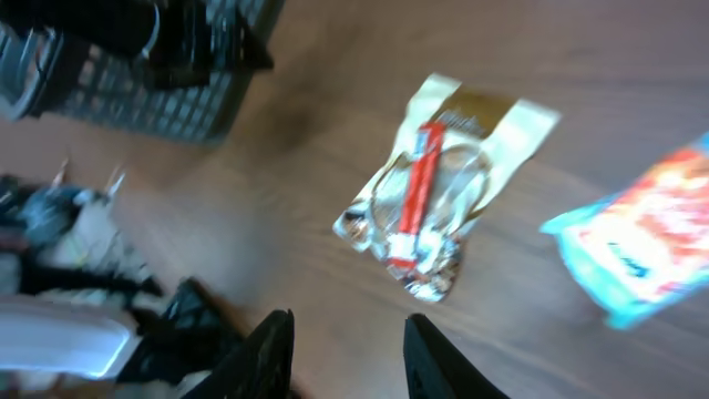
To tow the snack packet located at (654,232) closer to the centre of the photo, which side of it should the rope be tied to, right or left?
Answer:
left
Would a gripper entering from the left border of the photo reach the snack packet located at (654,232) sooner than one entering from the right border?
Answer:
no
